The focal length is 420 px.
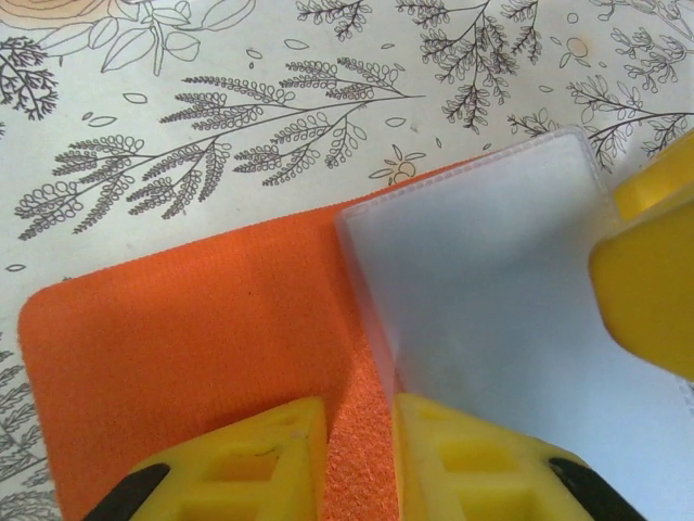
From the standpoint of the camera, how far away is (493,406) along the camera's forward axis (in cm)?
10.2

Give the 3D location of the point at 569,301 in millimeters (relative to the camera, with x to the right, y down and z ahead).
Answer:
(58, 11, 111)

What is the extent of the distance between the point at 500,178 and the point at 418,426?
73 mm

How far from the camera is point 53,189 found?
0.096 m

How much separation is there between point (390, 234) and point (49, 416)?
0.083 meters

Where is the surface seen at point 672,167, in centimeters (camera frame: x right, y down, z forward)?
(7.6, -2.2, 9.8)

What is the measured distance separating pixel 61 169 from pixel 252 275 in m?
0.051

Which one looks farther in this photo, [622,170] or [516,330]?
[622,170]

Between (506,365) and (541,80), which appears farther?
(541,80)

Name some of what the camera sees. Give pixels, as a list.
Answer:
- clear sleeve (488, 315)

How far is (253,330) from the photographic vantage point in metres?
0.095

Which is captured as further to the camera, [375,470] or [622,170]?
[622,170]

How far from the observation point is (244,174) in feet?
0.357

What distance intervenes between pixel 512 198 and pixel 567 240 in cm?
1.9

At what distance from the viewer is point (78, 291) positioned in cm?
8.9

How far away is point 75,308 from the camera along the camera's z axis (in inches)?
3.47

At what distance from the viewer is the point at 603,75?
0.512 feet

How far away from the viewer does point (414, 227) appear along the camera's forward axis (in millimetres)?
109
